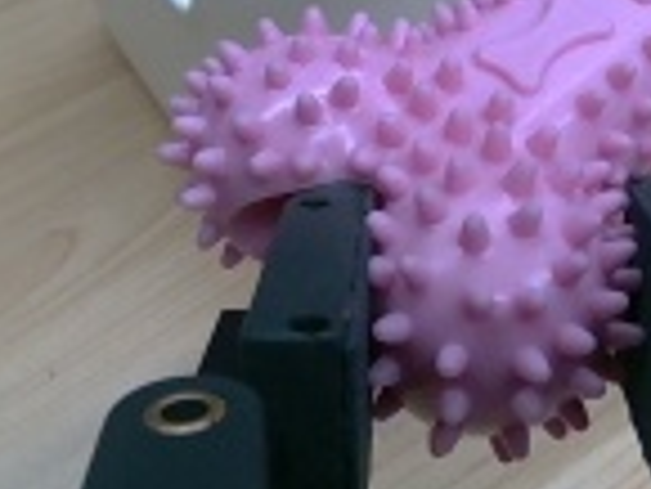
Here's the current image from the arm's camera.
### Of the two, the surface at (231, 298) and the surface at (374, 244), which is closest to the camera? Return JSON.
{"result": "surface at (374, 244)"}

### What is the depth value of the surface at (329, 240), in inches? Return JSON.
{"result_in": 3.4}

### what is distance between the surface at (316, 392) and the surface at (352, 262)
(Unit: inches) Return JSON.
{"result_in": 0.5}

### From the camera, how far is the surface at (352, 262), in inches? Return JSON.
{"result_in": 3.2}

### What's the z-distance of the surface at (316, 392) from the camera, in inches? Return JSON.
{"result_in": 2.9}

